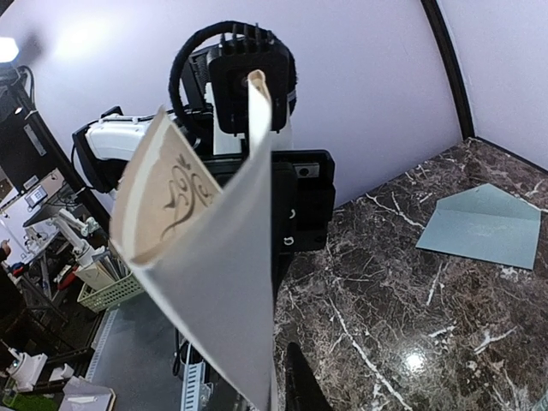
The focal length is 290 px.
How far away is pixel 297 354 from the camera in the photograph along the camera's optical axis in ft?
0.27

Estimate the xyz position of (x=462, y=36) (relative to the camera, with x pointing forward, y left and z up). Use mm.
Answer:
(507, -467, 403)

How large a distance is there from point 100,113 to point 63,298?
3.37 metres

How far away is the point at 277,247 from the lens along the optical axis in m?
0.14

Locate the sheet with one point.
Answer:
[215,282]

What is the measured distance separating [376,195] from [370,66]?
310 mm

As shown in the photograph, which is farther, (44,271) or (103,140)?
(44,271)

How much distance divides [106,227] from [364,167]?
27.80 inches

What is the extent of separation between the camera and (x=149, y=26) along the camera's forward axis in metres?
0.53

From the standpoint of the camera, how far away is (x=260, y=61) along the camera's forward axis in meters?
0.12

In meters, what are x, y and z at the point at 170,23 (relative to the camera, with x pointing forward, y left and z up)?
(0.532, 0.207, 0.398)

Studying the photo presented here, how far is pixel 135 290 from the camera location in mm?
823

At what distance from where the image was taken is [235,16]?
0.54m

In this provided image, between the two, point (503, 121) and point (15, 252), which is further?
point (15, 252)

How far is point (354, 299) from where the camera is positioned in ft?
1.53

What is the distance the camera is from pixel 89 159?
397 mm

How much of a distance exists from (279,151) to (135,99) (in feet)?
1.83

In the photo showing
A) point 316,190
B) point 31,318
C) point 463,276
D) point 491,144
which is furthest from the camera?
point 31,318
